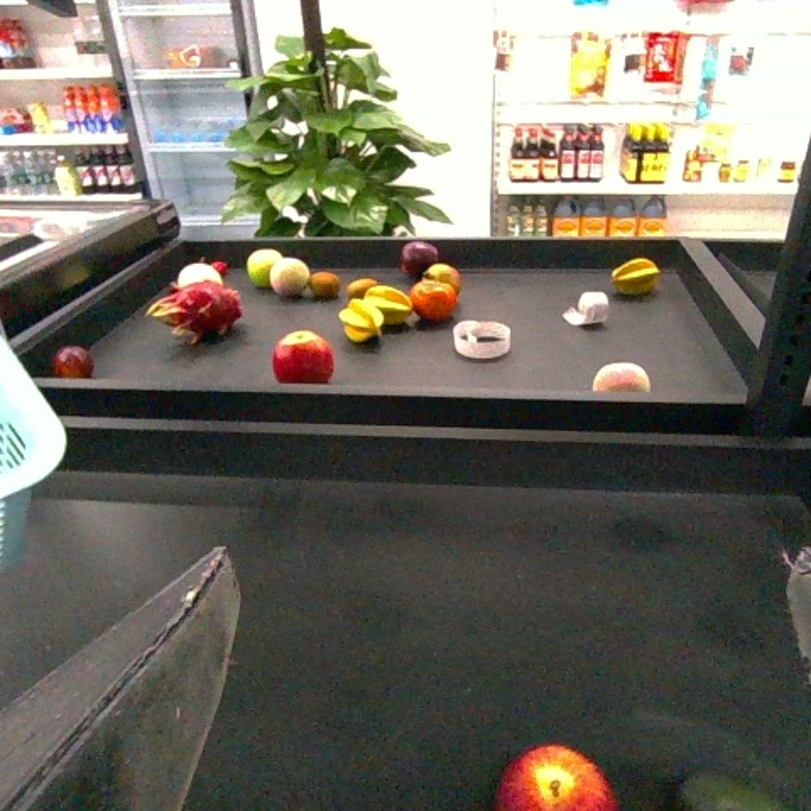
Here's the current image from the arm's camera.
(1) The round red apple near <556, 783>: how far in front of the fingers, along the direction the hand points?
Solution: Approximately 181 mm.
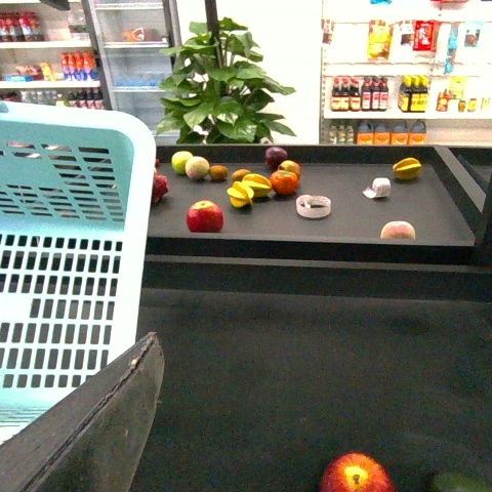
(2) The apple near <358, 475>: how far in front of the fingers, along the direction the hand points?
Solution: Approximately 181 mm.
